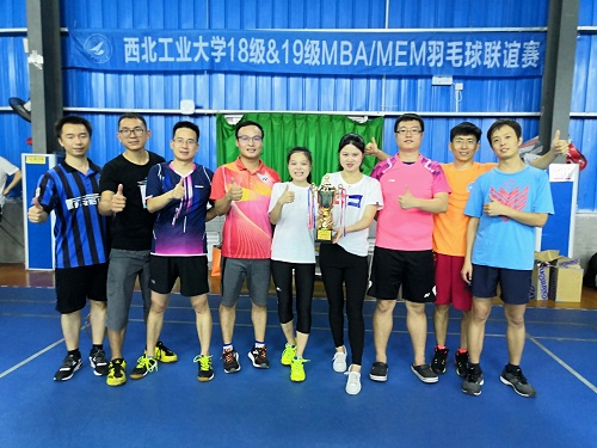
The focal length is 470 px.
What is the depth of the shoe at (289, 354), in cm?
350.0
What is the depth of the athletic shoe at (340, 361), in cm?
339.1
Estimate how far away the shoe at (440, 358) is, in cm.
339.0
